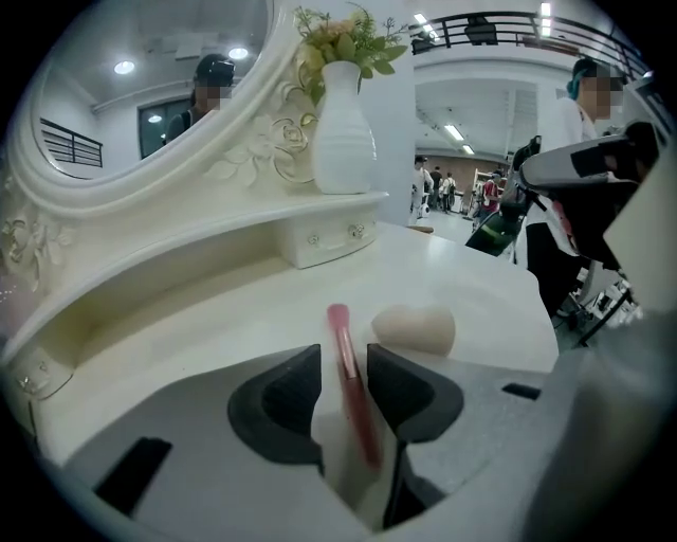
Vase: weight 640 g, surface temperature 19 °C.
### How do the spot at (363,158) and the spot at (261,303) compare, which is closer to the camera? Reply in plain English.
The spot at (261,303) is in front.

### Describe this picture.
A gripper's dark jaws are around a pink makeup brush on a white vanity table with a mirror, a vase of flowers and a beige sponge, with people and equipment in a large room behind.

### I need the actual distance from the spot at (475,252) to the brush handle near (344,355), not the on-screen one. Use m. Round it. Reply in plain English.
~0.32 m

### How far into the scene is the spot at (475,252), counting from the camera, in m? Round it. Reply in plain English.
Depth: 0.26 m.

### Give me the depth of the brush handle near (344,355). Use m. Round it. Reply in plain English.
It's roughly 0.11 m from the lens.

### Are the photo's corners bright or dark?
The corners are dark, as in a round fisheye view.

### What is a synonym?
A synonym is a word that means the same or nearly the same as another word.

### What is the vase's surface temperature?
19 °C

